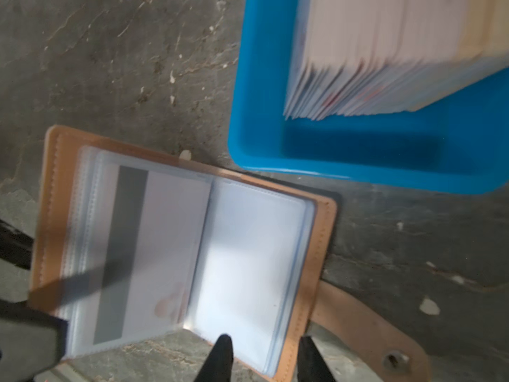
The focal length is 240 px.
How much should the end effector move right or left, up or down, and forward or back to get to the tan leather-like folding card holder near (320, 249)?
2.7 cm to the right, then 1.5 cm up, then 4.2 cm forward

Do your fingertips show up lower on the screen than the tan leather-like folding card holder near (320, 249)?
yes

